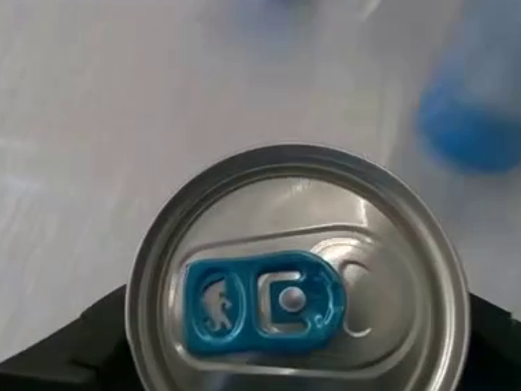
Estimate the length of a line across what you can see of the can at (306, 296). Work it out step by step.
True size ≈ 5.3 cm
Edges: (127, 296), (466, 296)
Size in pixels = 466 - 127 = 339 px
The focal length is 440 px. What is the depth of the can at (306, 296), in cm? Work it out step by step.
Distance = focal length · true size / size in pixels = 440 · 5.3 / 339 = 6.9 cm
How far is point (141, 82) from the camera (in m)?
0.273
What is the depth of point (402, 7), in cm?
27.0
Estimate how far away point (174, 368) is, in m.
0.068
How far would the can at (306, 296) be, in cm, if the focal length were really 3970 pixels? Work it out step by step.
Distance = focal length · true size / size in pixels = 3970 · 5.3 / 339 = 62.1 cm
